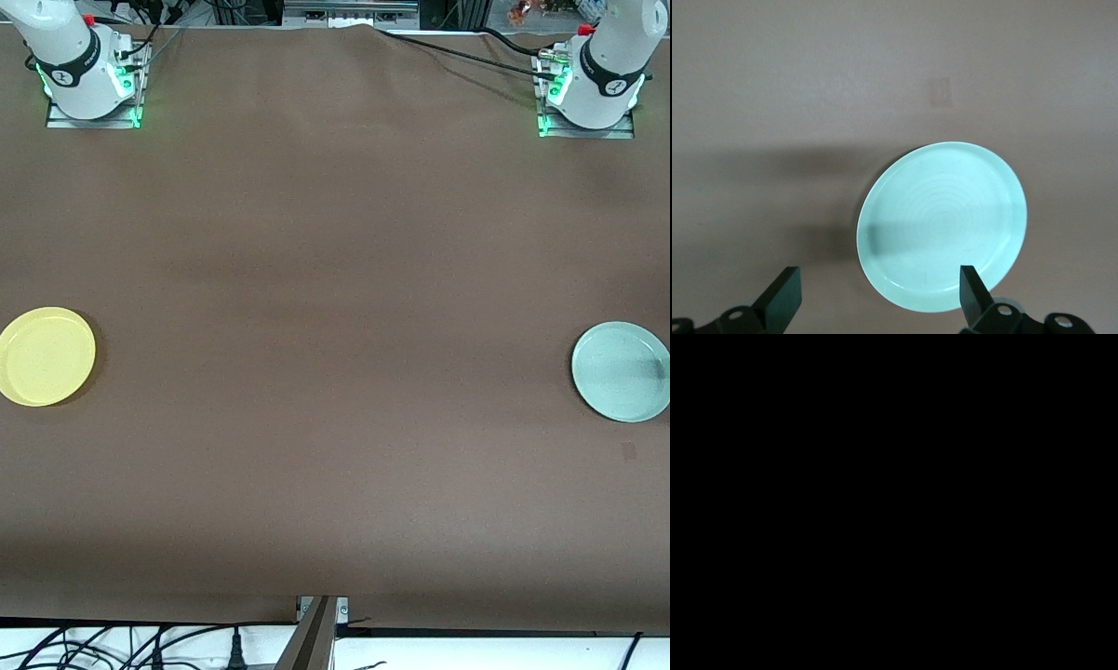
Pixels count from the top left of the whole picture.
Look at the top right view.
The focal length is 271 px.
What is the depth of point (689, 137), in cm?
22.1
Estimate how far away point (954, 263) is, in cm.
30.0
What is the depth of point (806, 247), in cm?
26.0
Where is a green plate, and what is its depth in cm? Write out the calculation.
Pixel: (942, 226)
Edge pixels: (863, 271), (1019, 181)
Size in the image = √((1019 - 863)² + (271 - 181)²) = 180 px
Physical size ≈ 18.5 cm
Depth = focal length · physical size / size in the image = 271 · 18.5 / 180 = 27.9 cm
